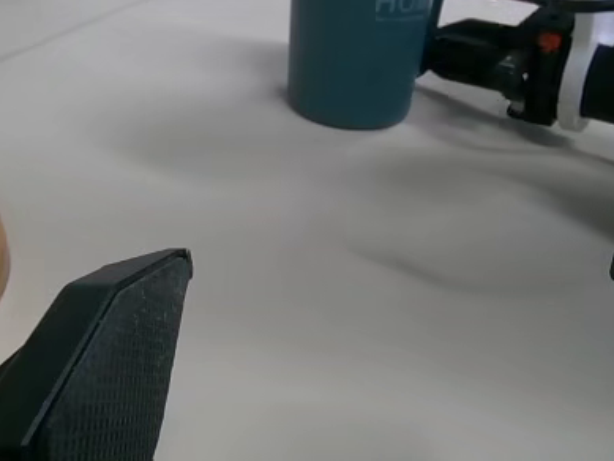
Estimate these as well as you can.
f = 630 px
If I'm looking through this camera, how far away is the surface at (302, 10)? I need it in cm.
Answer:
About 32.7 cm.
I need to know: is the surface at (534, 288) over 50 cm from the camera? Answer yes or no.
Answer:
No.
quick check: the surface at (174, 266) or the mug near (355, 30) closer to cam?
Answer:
The nearer one is the surface at (174, 266).
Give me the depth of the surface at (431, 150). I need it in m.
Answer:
About 0.339 m.
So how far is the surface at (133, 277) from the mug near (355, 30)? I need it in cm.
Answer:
About 26.0 cm apart.
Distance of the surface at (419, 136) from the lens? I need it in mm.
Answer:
Roughly 352 mm.
